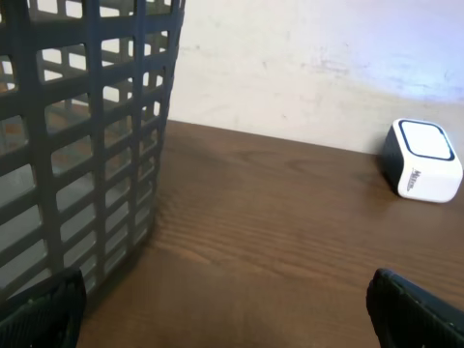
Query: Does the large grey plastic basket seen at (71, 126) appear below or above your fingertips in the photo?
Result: above
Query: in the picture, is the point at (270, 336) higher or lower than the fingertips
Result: lower
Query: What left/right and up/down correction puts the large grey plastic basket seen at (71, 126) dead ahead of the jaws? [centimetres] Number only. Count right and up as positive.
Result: [-7.1, +2.9]
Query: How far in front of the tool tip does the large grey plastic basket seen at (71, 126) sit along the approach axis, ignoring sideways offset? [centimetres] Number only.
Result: 6.9
